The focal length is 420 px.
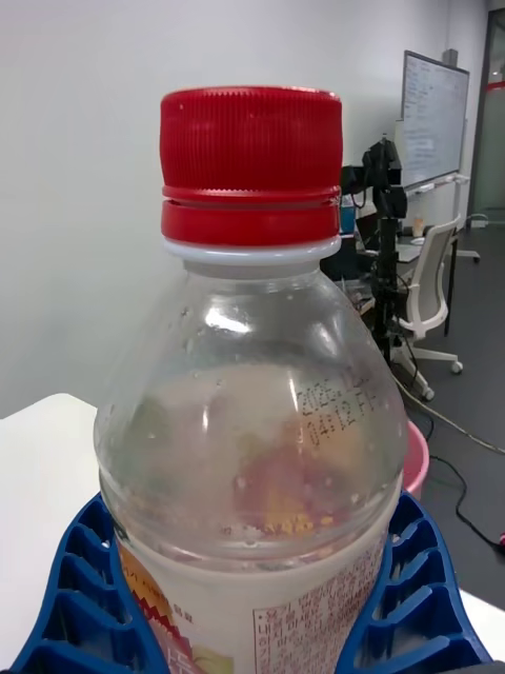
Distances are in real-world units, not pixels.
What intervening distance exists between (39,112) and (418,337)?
1911 millimetres

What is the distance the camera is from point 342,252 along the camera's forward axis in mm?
1913

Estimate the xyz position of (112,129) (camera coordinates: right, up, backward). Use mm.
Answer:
(-511, 792, -1534)

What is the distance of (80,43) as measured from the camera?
1.390 meters

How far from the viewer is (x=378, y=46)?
9.844 feet

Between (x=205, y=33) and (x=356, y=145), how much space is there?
155.9cm

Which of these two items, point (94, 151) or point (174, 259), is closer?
point (94, 151)

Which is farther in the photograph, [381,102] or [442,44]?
[442,44]

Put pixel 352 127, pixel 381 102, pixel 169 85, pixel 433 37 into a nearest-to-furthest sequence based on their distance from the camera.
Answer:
1. pixel 169 85
2. pixel 352 127
3. pixel 381 102
4. pixel 433 37

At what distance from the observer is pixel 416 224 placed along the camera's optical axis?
2679 mm

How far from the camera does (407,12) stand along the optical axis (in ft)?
10.732

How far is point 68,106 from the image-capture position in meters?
1.398

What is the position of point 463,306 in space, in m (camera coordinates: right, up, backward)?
(1.765, 0.273, -3.369)

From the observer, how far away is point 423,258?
6.576 feet

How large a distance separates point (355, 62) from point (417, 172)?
0.972 meters

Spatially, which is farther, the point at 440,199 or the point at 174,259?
the point at 440,199

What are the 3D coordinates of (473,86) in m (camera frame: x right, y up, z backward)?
(2.851, 3.202, -5.150)

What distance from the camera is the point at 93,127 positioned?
1.480m

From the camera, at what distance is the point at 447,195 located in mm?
4253

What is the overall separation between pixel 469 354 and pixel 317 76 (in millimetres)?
1974

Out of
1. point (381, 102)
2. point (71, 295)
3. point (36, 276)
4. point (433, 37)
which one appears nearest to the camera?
point (36, 276)

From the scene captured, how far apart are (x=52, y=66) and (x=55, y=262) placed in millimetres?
633

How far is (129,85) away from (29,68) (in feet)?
1.246
